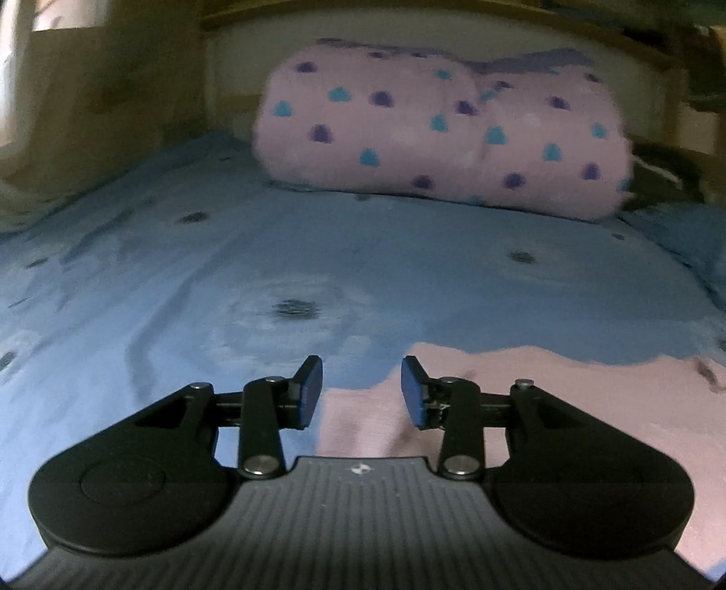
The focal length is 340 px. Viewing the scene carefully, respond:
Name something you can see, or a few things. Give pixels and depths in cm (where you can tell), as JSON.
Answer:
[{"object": "small pink knitted garment", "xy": [567, 390]}, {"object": "blue bed sheet", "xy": [318, 254], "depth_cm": 47.0}]

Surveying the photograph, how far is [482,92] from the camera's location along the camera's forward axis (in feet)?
1.964

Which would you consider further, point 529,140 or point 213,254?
point 529,140

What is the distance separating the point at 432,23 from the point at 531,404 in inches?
51.15

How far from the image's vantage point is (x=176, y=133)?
1.067 meters

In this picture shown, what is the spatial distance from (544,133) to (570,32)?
2.574ft

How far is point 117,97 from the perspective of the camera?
70.9 cm

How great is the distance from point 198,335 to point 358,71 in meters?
0.607

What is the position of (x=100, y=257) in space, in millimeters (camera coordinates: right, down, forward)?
(-441, -47, 442)

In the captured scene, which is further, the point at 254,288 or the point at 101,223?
the point at 101,223

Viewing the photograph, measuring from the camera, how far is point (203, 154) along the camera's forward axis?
1127mm

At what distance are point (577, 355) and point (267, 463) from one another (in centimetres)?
32.7

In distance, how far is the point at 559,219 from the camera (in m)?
0.669

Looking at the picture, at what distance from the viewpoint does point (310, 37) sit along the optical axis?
1026 millimetres

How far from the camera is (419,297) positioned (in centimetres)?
38.1

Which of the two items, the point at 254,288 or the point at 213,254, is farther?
the point at 213,254

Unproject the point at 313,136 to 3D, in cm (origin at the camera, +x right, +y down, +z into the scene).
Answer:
(-10.1, -30.4, 64.4)

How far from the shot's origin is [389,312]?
0.351m
